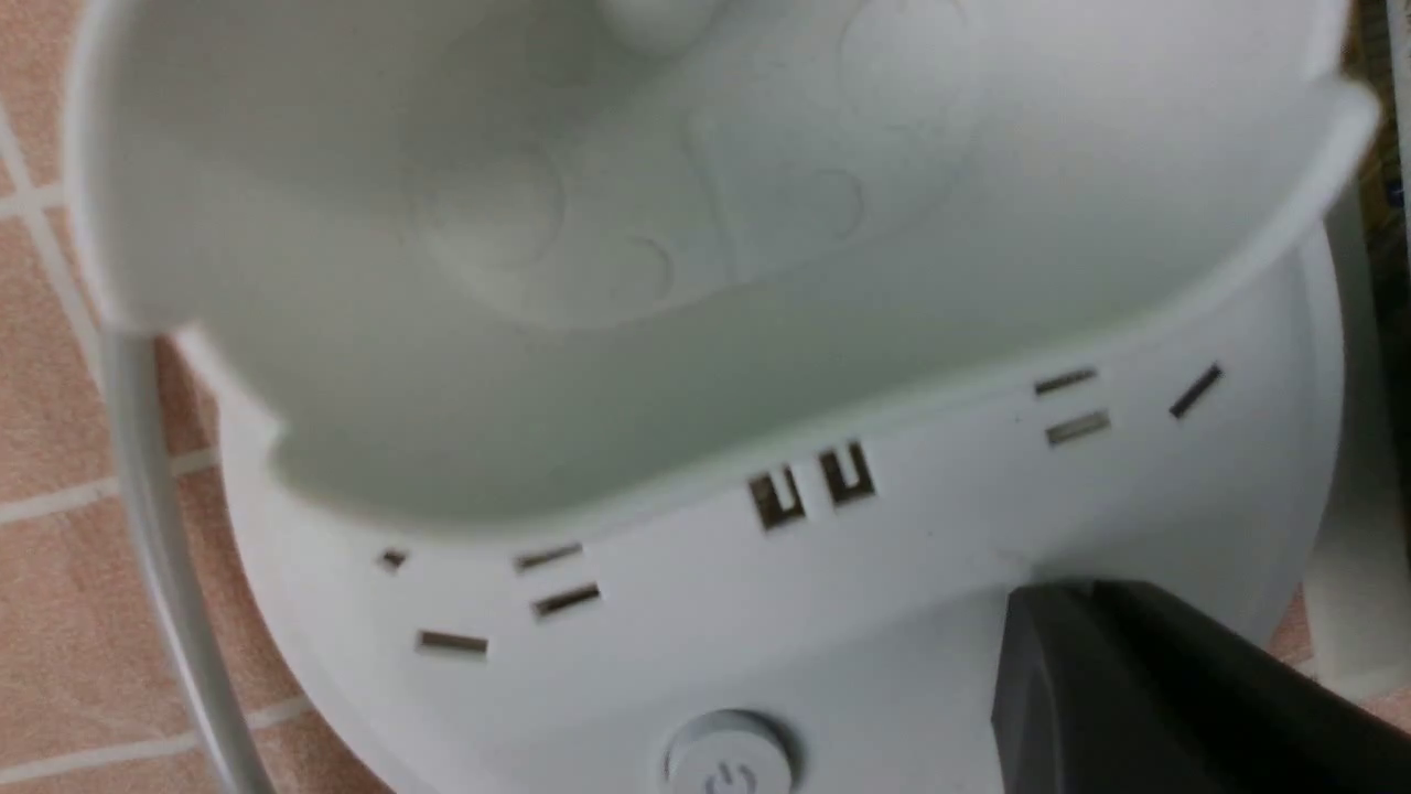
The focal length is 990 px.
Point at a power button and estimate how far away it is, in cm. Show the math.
Pixel: (728, 762)
Edge pixels: (665, 752), (788, 752)
Size in the image = 788 - 665 = 123 px
Physical size ≈ 1.5 cm
Depth = focal length × physical size / size in the image = 990 × 1.5 / 123 = 12.1 cm
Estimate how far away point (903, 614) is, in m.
0.122
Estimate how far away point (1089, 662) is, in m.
0.098
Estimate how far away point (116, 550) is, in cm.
14.3
